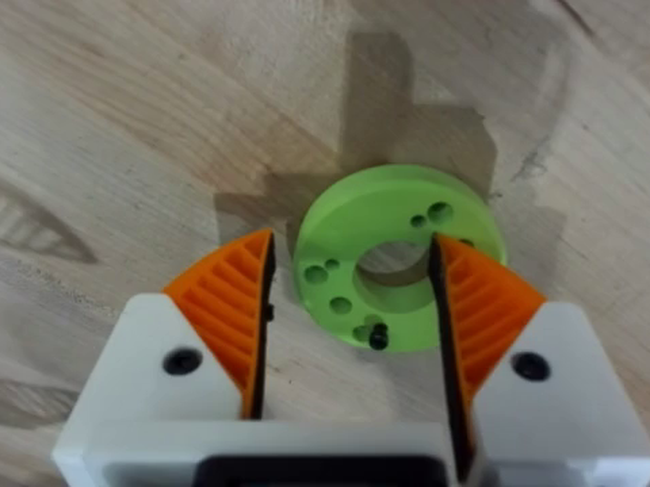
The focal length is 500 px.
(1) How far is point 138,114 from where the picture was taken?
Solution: about 19.5 cm
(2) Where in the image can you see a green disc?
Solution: 400,257
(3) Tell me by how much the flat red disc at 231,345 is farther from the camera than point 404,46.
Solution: I can't answer that: there isn't a flat red disc in the photo.
